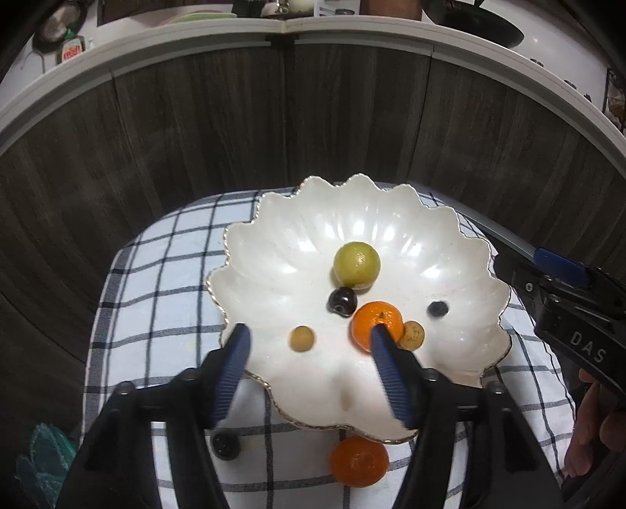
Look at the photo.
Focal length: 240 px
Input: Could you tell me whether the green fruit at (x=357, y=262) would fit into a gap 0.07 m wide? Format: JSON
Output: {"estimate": true}
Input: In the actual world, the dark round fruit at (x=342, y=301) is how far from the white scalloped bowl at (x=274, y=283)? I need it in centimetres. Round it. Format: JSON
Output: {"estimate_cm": 7}
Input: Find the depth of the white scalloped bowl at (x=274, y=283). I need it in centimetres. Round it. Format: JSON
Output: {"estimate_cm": 25}
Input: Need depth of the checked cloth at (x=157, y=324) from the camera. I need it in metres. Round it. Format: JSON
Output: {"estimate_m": 0.22}
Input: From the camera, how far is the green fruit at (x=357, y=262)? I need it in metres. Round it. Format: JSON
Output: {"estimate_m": 0.22}
